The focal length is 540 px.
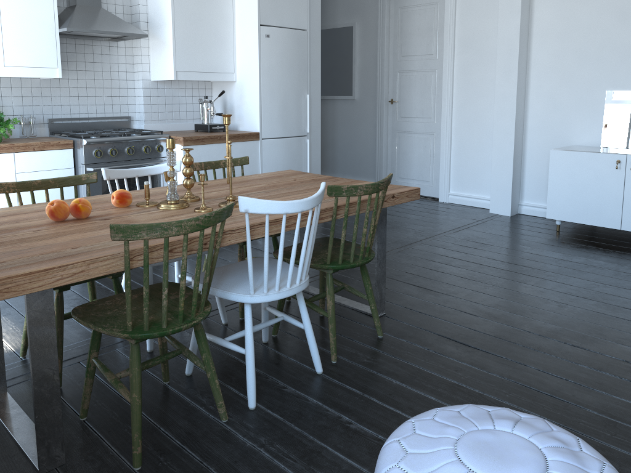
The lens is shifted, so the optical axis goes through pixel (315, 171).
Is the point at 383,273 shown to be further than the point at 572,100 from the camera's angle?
No

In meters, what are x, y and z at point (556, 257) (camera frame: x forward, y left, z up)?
(4.06, -1.80, -0.64)

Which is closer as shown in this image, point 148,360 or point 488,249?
point 148,360

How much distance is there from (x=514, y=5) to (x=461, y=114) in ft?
4.08

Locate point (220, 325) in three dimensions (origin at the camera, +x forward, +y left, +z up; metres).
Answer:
(2.87, 0.50, -0.81)

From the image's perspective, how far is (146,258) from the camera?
169 cm

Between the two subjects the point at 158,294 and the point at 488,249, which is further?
the point at 488,249

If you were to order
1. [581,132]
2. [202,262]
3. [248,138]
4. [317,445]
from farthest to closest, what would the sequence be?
[581,132] > [248,138] > [202,262] > [317,445]

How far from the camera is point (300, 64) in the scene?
5073 millimetres

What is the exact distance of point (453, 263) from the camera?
3923 mm

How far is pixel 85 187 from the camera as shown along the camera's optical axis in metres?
3.95

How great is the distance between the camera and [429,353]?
101 inches

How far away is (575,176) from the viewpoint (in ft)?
15.1

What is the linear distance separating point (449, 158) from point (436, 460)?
16.4 ft

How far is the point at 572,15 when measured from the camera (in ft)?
16.5

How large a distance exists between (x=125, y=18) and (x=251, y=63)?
114 centimetres

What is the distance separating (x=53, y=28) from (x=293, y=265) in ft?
9.59

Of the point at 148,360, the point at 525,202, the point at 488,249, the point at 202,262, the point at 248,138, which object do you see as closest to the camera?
the point at 148,360

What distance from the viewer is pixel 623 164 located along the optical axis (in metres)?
4.33

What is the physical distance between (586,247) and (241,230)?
11.0 ft

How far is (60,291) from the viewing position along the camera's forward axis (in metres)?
2.24

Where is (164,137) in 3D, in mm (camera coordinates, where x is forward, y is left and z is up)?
(4339, 1205, 279)

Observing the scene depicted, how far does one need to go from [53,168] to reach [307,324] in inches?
99.5
